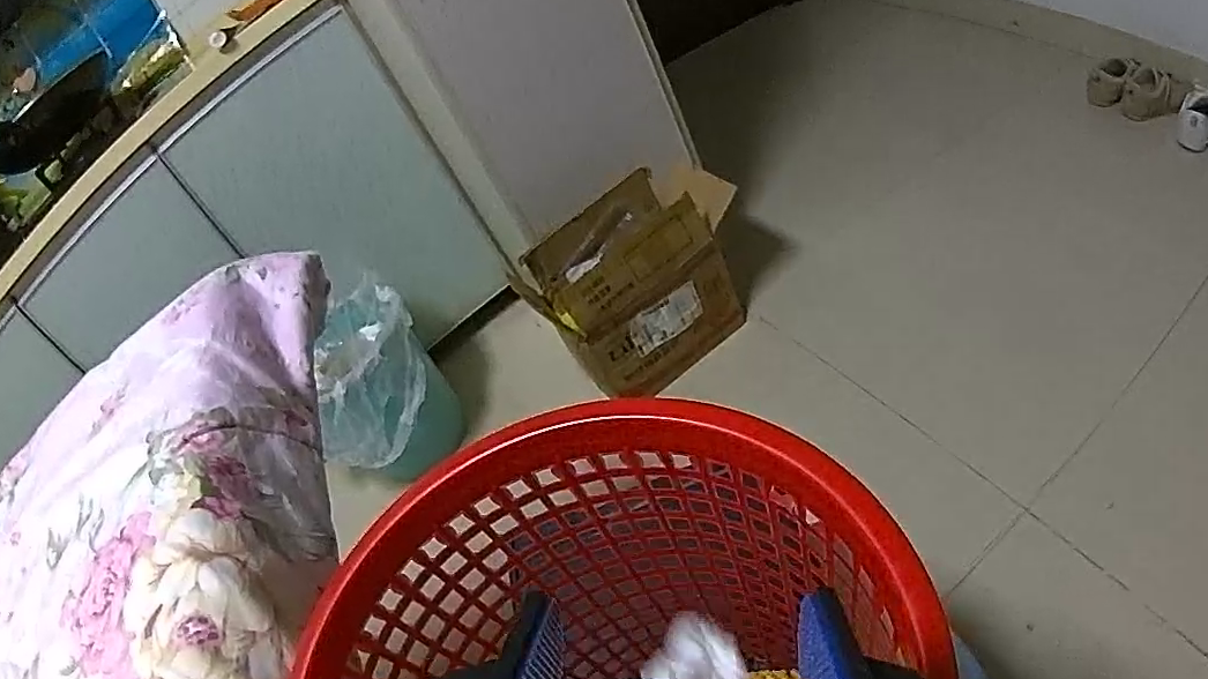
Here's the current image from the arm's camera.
Give me the width of the cardboard box at (632, 282), please.
Options: 18.4 cm | 28.9 cm
Answer: 28.9 cm
How far is the cardboard box at (632, 282) located from the red plastic basket at (639, 510)?
Options: 44.7 cm | 79.9 cm
Answer: 79.9 cm
